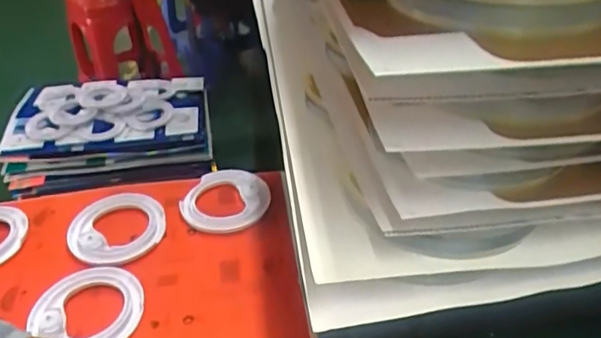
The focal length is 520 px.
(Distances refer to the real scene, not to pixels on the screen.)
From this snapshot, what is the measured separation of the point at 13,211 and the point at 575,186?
73.8cm

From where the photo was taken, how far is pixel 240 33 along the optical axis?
198.8cm

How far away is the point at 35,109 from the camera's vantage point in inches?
57.65

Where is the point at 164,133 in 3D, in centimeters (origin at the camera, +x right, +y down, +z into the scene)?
(-37.0, -9.8, 142.5)

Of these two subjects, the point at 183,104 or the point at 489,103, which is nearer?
the point at 489,103

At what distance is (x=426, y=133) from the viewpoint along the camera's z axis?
24.8cm

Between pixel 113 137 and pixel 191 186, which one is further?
pixel 113 137

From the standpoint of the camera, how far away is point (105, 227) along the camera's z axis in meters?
0.748

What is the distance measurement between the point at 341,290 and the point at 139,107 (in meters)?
1.298

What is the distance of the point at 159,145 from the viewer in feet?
4.714

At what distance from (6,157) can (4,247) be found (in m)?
0.715

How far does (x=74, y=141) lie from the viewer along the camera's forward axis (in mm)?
1373

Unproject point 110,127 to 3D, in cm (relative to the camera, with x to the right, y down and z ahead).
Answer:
(-50.7, -11.0, 139.6)

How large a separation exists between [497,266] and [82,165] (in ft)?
4.255

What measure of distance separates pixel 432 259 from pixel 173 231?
1.707 ft

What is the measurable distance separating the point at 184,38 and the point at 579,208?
6.575 ft

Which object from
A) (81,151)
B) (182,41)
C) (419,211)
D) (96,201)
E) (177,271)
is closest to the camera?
(419,211)

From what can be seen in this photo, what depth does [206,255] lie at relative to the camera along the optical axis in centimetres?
71.8

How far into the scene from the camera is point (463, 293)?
0.976 ft

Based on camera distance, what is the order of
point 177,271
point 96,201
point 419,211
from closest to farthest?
point 419,211 < point 177,271 < point 96,201

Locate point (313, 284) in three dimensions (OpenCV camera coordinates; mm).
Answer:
(7, 63, 286)

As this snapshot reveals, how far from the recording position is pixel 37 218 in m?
0.776
